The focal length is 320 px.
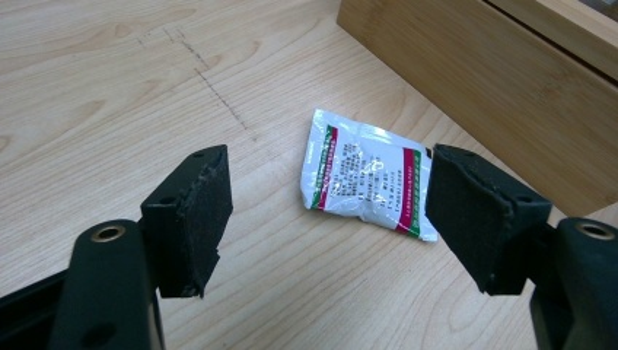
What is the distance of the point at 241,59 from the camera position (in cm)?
23.2

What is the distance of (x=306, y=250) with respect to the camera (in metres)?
0.17

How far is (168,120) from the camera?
195mm

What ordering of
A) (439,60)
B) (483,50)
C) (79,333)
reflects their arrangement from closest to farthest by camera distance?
(79,333), (483,50), (439,60)

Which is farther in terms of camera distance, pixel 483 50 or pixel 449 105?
pixel 449 105

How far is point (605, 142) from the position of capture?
16.5cm

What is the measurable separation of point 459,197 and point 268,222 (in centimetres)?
10.6

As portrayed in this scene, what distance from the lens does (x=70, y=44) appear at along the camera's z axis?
21.6 cm

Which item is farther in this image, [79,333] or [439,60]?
[439,60]

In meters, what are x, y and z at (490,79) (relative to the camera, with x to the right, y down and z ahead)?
(0.112, -0.059, 0.195)

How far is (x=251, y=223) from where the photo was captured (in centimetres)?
16.9

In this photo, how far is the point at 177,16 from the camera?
0.805 ft

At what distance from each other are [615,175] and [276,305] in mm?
192

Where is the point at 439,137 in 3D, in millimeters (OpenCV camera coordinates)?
(91, -26, 220)

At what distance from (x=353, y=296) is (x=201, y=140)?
12.4 centimetres

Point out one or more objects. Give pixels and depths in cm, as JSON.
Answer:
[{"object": "tea sachet", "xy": [365, 181], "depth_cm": 17.9}]

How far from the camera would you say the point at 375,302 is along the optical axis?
0.16m

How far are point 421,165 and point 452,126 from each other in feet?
0.17
